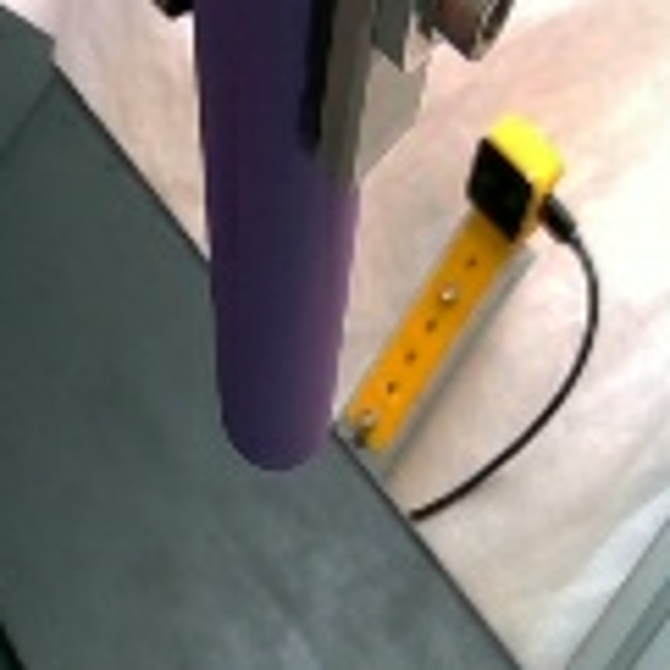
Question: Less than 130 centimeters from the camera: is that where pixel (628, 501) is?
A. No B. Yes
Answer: B.

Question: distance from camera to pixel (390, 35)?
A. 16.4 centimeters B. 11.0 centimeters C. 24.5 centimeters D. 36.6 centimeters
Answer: B.

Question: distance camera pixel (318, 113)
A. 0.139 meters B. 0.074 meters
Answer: A.

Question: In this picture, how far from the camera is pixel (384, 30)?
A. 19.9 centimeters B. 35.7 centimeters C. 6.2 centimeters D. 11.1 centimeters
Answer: D.

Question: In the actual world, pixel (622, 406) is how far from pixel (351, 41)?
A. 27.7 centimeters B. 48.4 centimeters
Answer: B.

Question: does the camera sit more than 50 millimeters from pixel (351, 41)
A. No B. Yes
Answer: B.

